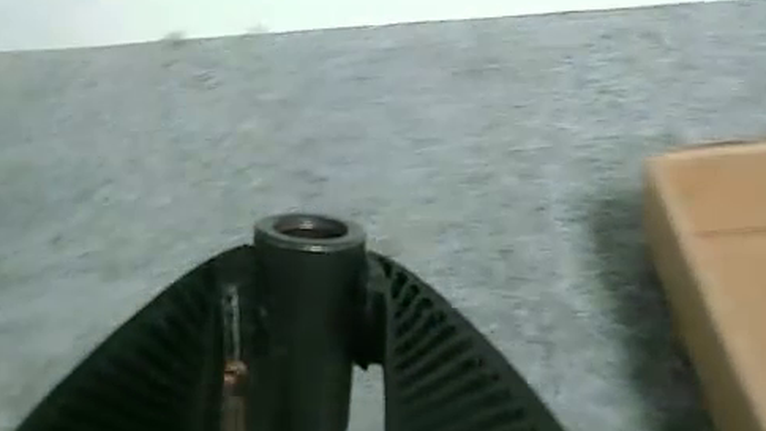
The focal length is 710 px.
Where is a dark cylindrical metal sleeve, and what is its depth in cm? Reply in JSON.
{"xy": [302, 344], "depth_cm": 11.6}
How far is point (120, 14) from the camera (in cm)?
49.1
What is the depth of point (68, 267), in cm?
31.5
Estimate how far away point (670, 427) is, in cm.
20.9
